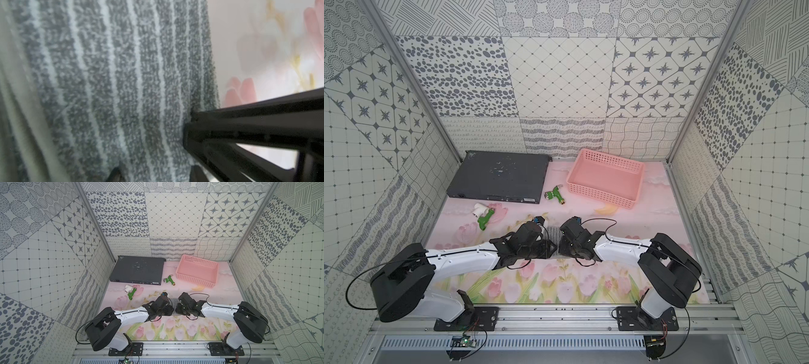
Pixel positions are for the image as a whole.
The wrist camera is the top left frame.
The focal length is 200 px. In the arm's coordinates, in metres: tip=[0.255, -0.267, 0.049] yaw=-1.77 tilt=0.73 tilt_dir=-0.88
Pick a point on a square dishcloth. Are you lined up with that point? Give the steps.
Square dishcloth: pixel (109, 75)
Going straight down, the gripper lands at: (136, 160)
Gap right in the picture: about -0.020 m
Gap up in the picture: about 0.045 m
Picture right, in the arm's axes = (cos(yaw), sin(yaw)) = (cos(-1.77), sin(-1.77)) = (-0.198, -0.980)
Picture up, in the arm's axes = (-sin(yaw), cos(yaw)) = (0.980, -0.198)
Move = gap right * picture right + gap up * picture up = -0.020 * (-0.198, -0.980) + 0.045 * (0.980, -0.198) = (0.048, 0.011) m
Goal = tip + move = (0.255, -0.267) + (0.048, 0.011) = (0.303, -0.256) m
Distance to move = sqrt(0.048^2 + 0.011^2) = 0.049 m
Lined up (within 0.02 m)? 0.049 >= 0.02, so no
